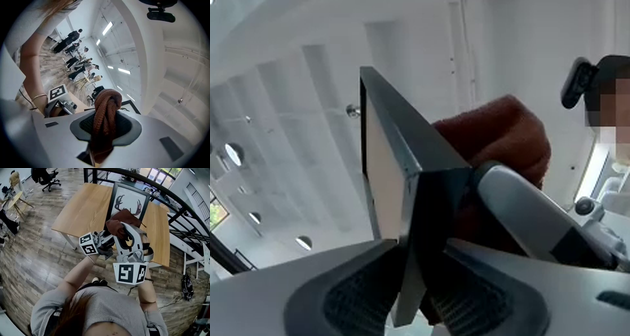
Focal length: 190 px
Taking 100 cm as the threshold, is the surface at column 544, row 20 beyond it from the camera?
yes

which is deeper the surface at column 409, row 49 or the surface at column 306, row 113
I'd go with the surface at column 306, row 113.

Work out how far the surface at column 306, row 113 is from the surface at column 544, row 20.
Estimated: 461 cm.

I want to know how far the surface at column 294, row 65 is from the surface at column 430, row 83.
approx 291 cm

